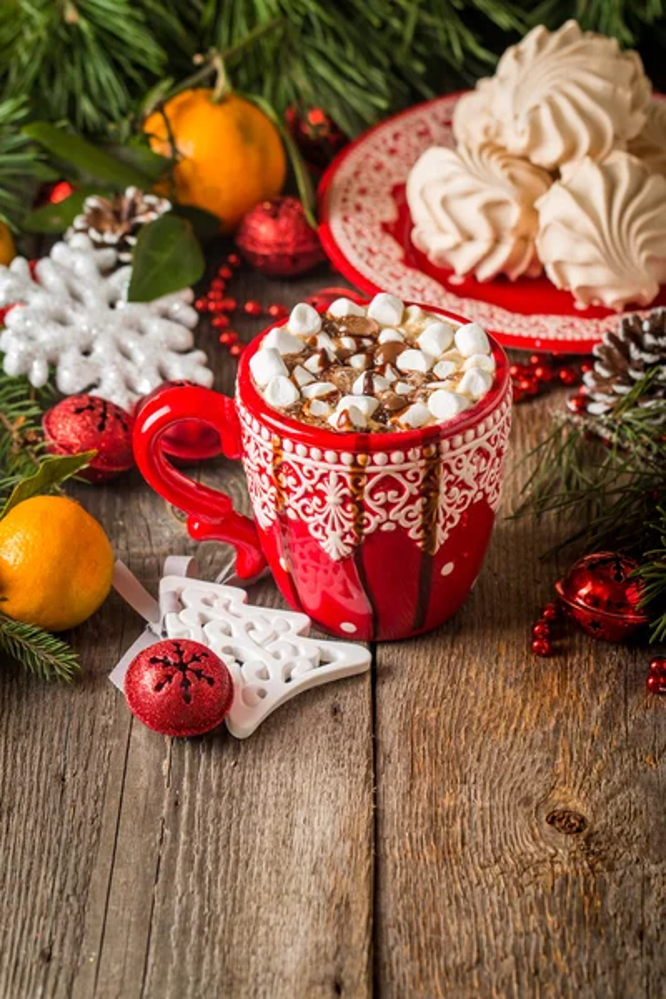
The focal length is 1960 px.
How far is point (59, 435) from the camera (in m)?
0.688
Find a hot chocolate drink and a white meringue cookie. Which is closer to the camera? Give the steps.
Hot chocolate drink: at (372, 367), depth ≈ 60.1 cm
White meringue cookie: at (561, 97), depth ≈ 74.8 cm
Comparison: 60.1 < 74.8
Closer to the camera: hot chocolate drink
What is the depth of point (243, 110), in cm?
80.0
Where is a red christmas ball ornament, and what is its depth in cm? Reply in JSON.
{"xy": [178, 688], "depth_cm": 59.4}
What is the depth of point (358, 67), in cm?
84.2
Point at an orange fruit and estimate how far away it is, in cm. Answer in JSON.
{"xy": [220, 152], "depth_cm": 79.1}
